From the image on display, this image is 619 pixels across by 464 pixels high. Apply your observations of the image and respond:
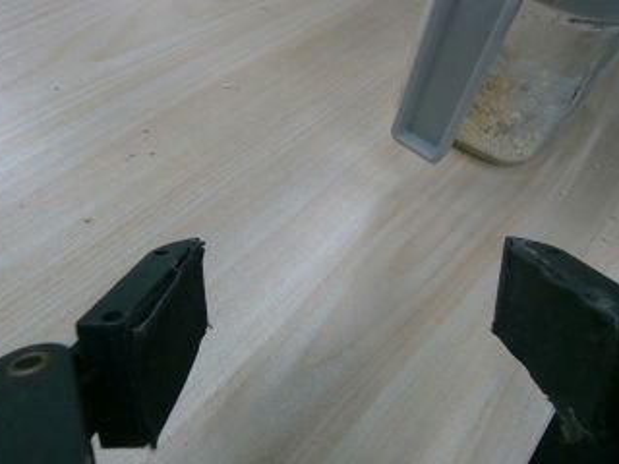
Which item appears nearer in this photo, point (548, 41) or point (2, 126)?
point (548, 41)

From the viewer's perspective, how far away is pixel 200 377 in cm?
12.8

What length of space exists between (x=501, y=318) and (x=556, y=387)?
2.0 cm

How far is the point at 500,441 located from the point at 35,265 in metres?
0.160

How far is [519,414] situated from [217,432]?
92 mm

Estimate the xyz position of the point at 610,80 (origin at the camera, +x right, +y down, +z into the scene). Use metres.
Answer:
(0.165, -0.083, 0.224)

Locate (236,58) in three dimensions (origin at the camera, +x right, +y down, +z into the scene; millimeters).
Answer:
(-36, -87, 211)

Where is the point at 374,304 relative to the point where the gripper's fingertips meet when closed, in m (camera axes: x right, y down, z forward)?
(0.010, 0.017, 0.031)

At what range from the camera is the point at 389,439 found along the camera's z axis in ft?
0.400

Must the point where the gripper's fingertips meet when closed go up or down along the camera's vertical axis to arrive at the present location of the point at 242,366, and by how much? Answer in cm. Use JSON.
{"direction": "down", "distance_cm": 3.4}

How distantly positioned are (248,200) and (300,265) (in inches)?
1.37

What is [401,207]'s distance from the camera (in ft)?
0.549

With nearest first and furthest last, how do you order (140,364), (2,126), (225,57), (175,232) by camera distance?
(140,364)
(175,232)
(2,126)
(225,57)

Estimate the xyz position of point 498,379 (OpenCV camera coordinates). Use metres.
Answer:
(0.061, 0.048, 0.133)

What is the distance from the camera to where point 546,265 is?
0.260 ft

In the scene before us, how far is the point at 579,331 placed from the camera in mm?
69

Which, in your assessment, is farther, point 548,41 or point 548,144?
point 548,144

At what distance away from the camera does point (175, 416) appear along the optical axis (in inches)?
4.78

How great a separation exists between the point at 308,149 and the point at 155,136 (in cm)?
6.5

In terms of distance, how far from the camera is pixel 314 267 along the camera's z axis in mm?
150

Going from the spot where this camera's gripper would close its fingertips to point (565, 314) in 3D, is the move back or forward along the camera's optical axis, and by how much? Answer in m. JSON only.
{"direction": "back", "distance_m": 0.041}

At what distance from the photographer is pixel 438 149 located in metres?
0.147

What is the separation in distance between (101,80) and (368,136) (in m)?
0.126

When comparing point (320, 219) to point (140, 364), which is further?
point (320, 219)

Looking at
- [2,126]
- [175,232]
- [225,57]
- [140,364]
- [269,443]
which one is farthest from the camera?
[225,57]

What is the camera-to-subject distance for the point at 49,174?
6.49 inches

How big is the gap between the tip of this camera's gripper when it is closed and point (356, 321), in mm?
36
